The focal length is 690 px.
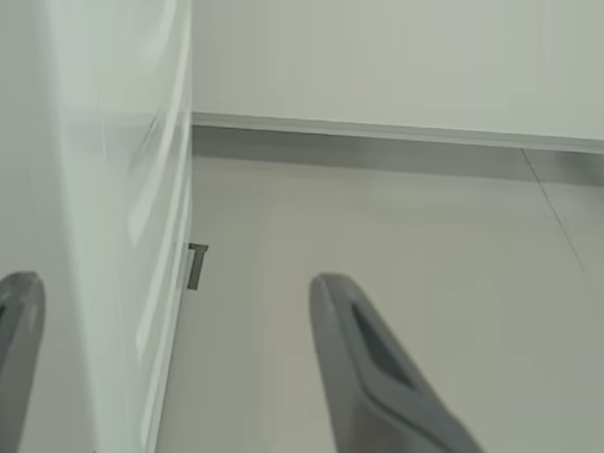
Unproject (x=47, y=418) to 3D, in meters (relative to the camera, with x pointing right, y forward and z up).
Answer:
(-0.113, 0.292, -0.087)

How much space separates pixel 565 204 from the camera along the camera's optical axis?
0.909 metres

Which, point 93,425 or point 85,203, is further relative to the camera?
point 93,425

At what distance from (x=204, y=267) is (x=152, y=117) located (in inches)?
13.82

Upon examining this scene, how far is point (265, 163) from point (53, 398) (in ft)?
2.137

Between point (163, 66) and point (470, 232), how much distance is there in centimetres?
50.1

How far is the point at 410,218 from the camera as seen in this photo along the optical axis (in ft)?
2.775

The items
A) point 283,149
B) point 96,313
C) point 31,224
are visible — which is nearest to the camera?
point 31,224

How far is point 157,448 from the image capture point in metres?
0.538

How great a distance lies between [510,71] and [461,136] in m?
0.095

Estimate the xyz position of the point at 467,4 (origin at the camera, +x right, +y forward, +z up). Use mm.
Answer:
(173, 792, 239)

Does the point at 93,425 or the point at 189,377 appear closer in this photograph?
the point at 93,425

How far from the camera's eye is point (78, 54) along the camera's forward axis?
219 mm

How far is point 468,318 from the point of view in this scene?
0.716 metres

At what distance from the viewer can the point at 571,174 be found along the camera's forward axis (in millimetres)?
969

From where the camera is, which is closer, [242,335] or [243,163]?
[242,335]

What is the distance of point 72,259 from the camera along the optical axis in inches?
9.44

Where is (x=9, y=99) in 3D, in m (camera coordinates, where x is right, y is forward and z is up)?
(-0.090, 0.199, 0.040)

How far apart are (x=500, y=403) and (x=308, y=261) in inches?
9.11

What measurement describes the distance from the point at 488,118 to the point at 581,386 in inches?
13.73

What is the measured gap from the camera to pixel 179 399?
0.582m

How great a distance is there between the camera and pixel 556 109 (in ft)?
2.881

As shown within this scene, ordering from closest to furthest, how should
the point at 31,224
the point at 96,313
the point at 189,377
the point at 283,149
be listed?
the point at 31,224 < the point at 96,313 < the point at 189,377 < the point at 283,149
